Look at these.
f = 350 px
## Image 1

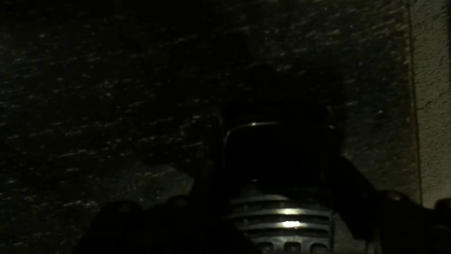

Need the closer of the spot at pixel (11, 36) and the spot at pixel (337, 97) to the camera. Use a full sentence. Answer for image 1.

Measured from the camera, the closer of the spot at pixel (11, 36) and the spot at pixel (337, 97) is the spot at pixel (11, 36).

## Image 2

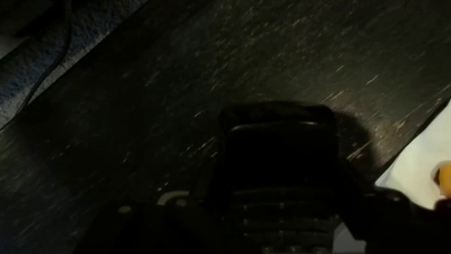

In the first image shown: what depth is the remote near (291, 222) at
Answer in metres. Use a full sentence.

The remote near (291, 222) lies at roughly 0.150 meters from the camera.

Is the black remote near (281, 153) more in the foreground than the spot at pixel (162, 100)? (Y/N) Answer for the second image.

Y

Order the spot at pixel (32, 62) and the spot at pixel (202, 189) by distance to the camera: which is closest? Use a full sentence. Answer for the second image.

Looking at the spot at pixel (32, 62) and the spot at pixel (202, 189), the camera sits closer to the spot at pixel (202, 189).

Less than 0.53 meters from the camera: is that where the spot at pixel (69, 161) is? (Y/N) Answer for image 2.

Y

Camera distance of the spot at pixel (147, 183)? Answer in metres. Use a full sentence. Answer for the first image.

The distance from the camera to the spot at pixel (147, 183) is 0.174 meters.

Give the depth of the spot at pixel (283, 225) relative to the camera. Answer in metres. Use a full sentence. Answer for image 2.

The camera is separated from the spot at pixel (283, 225) by 0.158 meters.

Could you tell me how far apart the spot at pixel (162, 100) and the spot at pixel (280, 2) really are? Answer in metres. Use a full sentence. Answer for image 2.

The direct distance between the spot at pixel (162, 100) and the spot at pixel (280, 2) works out to 0.159 meters.

